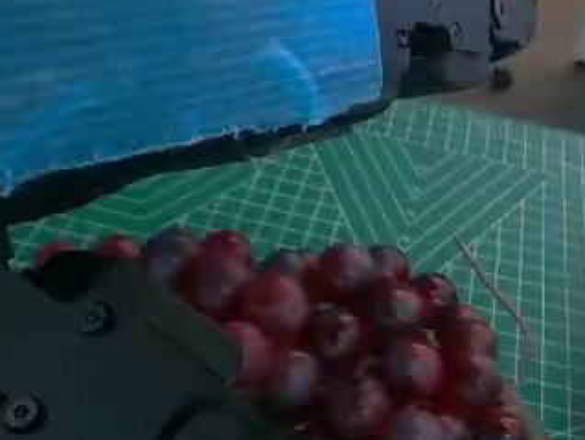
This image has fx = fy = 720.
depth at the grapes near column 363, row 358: 185 millimetres
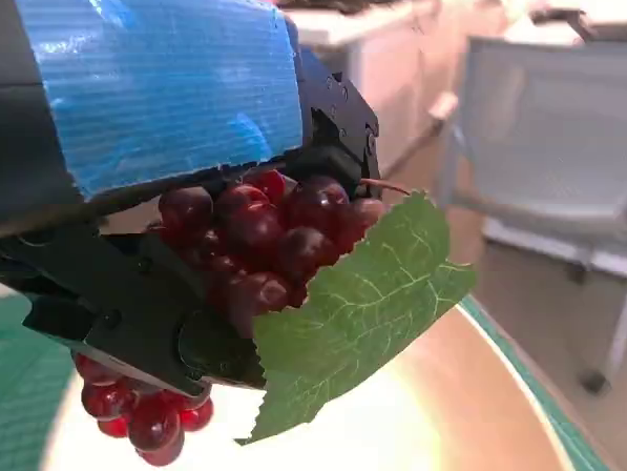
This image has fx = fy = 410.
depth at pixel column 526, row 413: 210 millimetres
